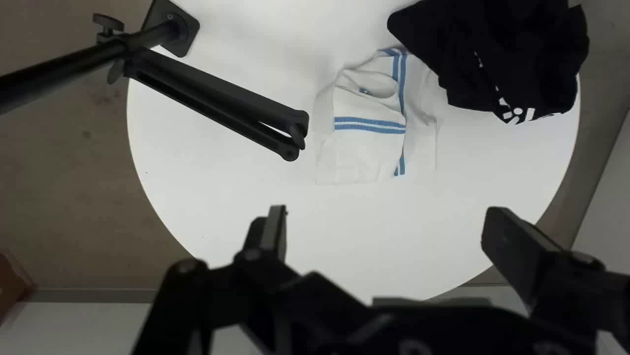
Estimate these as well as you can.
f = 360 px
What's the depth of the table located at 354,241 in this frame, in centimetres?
86.8 centimetres.

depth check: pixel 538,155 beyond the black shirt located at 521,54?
Yes.

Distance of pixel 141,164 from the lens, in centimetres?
79.6 centimetres.

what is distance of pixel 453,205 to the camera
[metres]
0.802 metres.

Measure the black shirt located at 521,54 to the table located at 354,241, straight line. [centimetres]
51.5 centimetres.

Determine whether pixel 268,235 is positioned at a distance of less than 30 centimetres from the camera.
Yes.

